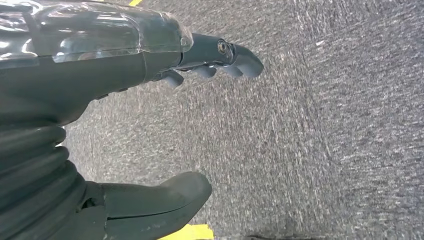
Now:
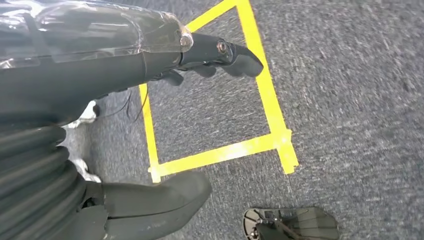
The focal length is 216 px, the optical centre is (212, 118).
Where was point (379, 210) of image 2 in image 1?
out of view
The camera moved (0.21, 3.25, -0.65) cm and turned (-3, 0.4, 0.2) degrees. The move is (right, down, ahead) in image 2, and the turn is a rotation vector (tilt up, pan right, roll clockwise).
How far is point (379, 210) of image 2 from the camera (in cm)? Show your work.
In image 1: out of view, so can't triangulate
Depth by eye ≈ 33.7 cm
